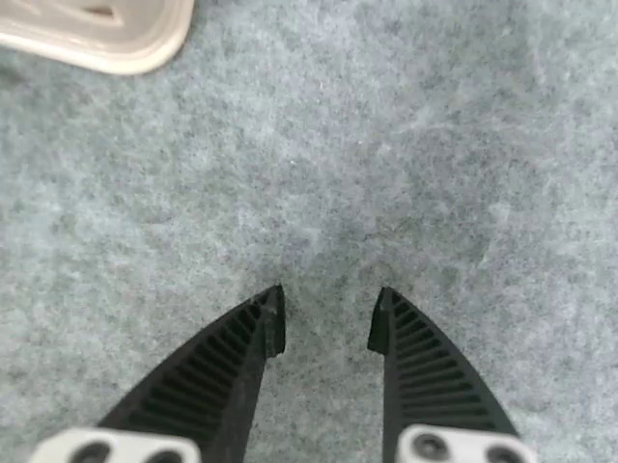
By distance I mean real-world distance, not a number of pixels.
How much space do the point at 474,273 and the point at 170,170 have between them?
9.8 cm

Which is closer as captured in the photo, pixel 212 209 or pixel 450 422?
pixel 450 422

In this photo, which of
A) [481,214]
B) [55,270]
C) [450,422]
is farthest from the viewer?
[481,214]

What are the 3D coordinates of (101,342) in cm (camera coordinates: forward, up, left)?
(12.2, -3.2, 5.6)

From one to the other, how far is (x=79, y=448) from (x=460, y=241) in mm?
113

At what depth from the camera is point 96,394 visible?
4.83 inches

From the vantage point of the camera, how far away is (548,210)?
0.469 feet

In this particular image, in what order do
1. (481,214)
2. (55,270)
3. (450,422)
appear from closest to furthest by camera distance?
(450,422)
(55,270)
(481,214)

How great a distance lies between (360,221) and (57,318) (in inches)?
3.51

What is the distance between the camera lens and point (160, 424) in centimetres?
8.0

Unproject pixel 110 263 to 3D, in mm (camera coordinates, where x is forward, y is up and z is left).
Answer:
(121, -10, 53)

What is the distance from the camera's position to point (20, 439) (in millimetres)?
120

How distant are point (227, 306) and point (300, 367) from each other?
2.9cm

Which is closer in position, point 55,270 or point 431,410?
point 431,410

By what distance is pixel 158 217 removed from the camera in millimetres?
123

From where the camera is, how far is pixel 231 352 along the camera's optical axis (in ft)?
0.327

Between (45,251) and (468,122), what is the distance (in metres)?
0.128

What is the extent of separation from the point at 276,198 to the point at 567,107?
99 millimetres

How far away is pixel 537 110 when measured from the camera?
0.140 m

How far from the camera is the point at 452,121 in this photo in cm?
13.6

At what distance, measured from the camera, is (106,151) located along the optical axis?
0.120 meters

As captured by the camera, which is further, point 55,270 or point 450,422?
point 55,270

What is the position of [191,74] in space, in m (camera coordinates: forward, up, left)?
(0.123, 0.042, 0.031)
